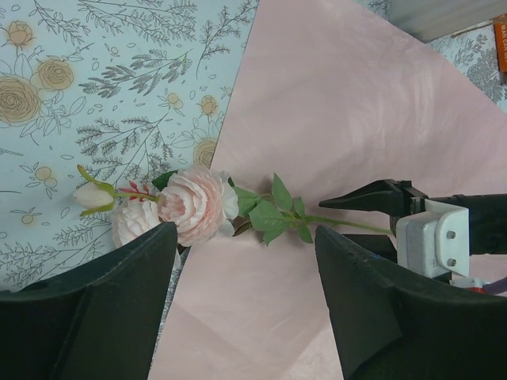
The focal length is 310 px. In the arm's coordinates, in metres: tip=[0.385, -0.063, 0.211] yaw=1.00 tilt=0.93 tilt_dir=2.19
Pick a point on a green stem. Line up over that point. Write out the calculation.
Green stem: at (310, 218)
Going straight down, the gripper lands at: (180, 208)
Offset right in the picture ~ 0.175 m
Offset up in the picture ~ -0.022 m
Picture right, in the arm's axes = (cos(yaw), sin(yaw)) = (cos(1.00), sin(1.00)) = (0.540, 0.841)
Picture up, in the arm's axes = (-sin(yaw), cos(yaw)) = (-0.841, 0.540)
Move = offset right * picture right + offset up * picture up = 0.175 * (0.540, 0.841) + (-0.022) * (-0.841, 0.540) = (0.113, 0.135) m
Goal = tip + move = (0.385, -0.063) + (0.113, 0.135) = (0.498, 0.072) m
Distance to move = sqrt(0.113**2 + 0.135**2) = 0.176 m
Lined up before the move (within 0.02 m)? 0.176 >= 0.02, so no
